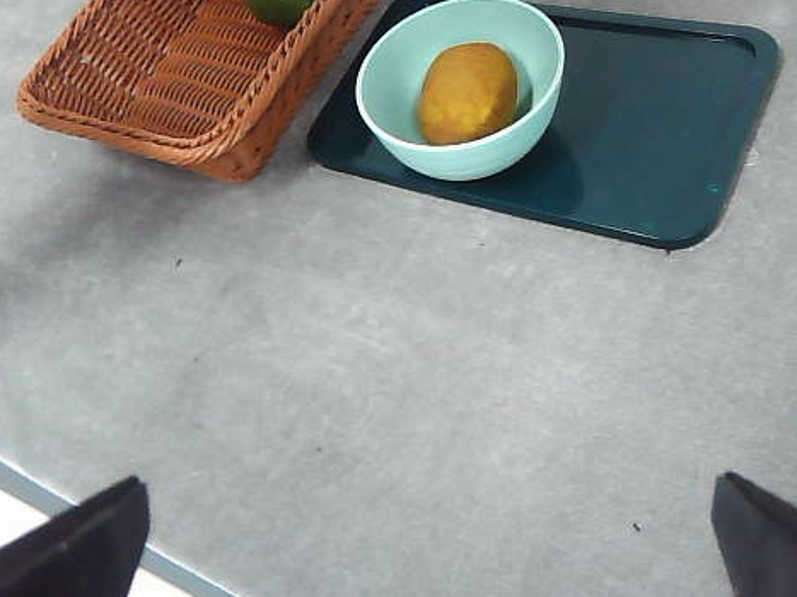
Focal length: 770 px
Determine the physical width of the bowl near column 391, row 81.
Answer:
0.119 m
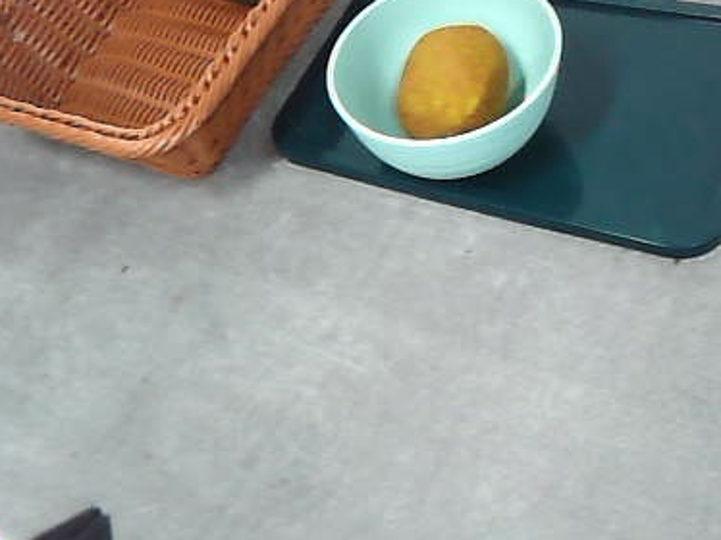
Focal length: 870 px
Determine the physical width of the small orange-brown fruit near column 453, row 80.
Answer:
0.057 m
